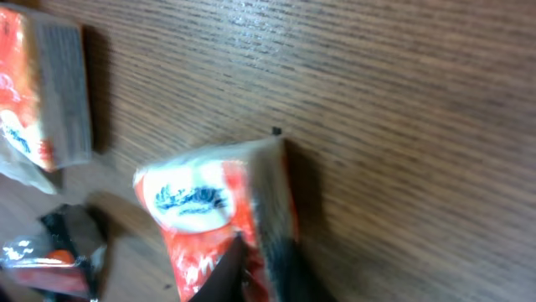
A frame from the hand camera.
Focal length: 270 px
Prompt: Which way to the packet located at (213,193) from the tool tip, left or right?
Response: left

